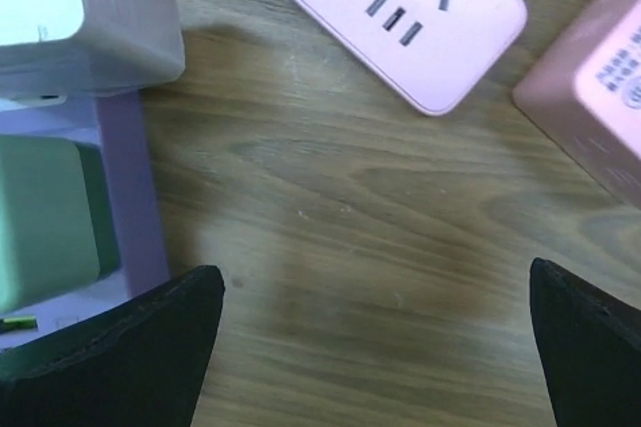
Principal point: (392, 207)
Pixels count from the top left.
(1) camera frame (x forward, y left, z up): where is the white charger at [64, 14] relative to the fingertip point, in mm?
Solution: (-51, 56, 55)
(2) What is the vector from the point where the gripper's fingertips close together to the purple power strip? Camera axes: x forward, y left, z up. Unit: mm.
Solution: (10, 80, 44)
(3) To reach the green charger plug, what x, y, z offset in mm should be added to the fingertip position? Axes are the camera's: x forward, y left, z up.
Solution: (-27, 77, 11)
